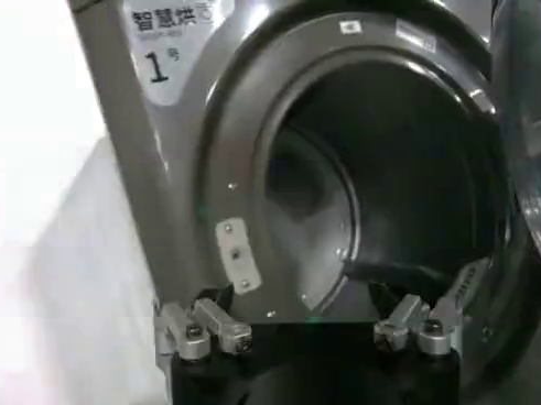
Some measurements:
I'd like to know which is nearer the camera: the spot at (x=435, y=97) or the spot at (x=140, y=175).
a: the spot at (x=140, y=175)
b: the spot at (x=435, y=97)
a
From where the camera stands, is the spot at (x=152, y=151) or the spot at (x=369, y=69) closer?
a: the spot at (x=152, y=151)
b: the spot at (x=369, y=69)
a
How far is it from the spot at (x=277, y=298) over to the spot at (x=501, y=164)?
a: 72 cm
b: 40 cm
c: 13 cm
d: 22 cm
b
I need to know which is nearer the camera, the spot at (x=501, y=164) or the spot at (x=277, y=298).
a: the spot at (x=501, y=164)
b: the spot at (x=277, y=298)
b
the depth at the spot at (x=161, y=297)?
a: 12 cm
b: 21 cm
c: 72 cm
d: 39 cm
d
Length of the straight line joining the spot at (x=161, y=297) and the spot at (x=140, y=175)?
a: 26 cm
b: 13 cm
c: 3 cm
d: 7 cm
b
